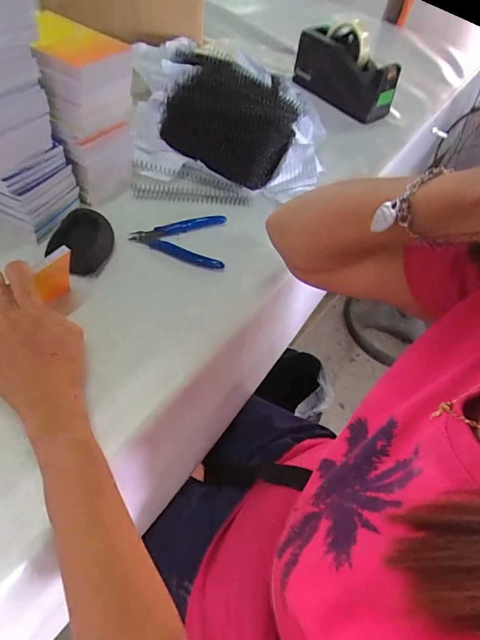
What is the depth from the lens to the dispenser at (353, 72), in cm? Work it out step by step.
Edges: (300, 37), (394, 94)
True size across the line of sight: about 20.4 cm
Size in pixels = sqrt((394 - 300)^2 + (94 - 37)^2) = 110 px
Focal length: about 400 px
Distance from the camera = focal length * true size / size in pixels = 400 * 20.4 / 110 = 74.2 cm
